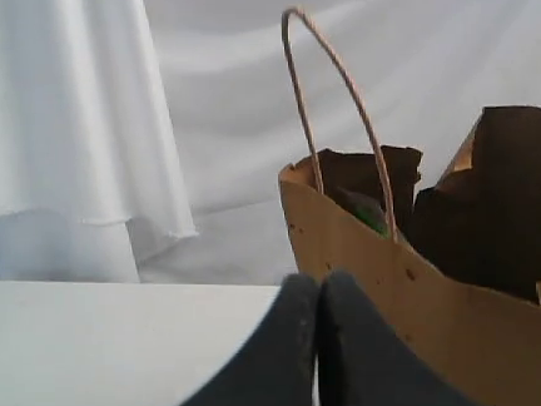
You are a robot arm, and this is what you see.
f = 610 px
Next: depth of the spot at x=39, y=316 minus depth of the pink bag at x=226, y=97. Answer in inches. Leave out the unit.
no pink bag in this image
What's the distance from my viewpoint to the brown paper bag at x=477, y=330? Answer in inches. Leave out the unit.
9.9
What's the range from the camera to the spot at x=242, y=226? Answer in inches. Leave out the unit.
37.4
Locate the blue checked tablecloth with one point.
not in frame
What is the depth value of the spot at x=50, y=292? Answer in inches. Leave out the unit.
31.6
